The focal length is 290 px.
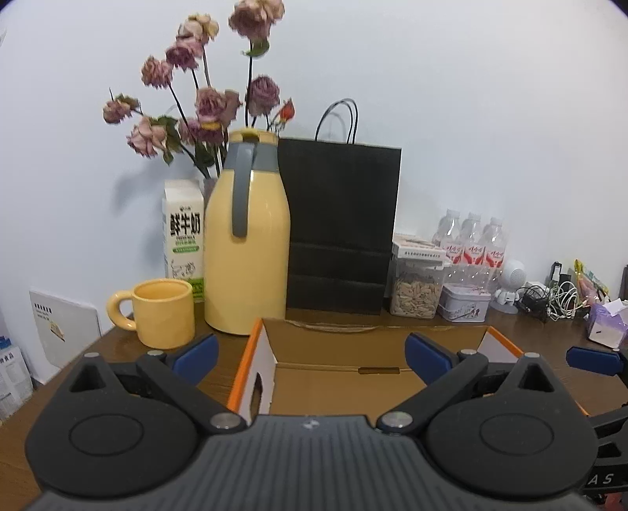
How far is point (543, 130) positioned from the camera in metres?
0.566

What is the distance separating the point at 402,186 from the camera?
63.0 centimetres

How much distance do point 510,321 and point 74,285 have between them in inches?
49.14

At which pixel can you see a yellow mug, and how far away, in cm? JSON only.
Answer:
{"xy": [163, 316], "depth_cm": 35.8}

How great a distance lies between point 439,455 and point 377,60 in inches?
28.88

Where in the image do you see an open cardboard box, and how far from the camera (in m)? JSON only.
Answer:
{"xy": [337, 377], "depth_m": 0.358}

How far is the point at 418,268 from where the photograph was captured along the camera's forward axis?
53.3 centimetres

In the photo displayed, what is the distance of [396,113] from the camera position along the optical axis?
1.932 feet

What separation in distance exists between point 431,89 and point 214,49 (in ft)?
1.771

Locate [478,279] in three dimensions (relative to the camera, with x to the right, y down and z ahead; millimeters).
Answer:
(393, 40, 615)

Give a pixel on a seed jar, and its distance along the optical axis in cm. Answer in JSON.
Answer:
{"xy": [415, 290], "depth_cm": 54.8}

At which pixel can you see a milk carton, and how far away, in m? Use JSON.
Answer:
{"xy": [183, 236], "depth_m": 0.496}

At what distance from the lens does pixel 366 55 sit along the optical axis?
0.555 meters

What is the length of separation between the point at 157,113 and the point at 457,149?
0.747 metres

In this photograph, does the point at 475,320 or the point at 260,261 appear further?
the point at 475,320

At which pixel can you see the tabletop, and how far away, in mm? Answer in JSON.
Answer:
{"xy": [117, 346], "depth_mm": 349}

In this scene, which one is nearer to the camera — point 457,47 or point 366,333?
point 366,333

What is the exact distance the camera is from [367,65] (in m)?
0.561

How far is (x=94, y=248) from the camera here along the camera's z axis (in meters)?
0.688

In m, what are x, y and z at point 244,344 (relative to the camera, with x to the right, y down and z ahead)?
(-0.101, 0.122, 0.416)

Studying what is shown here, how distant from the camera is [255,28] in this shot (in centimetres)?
30.6

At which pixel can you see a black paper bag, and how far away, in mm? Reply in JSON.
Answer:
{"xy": [339, 228], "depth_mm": 546}

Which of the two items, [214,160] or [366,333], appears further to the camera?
[214,160]
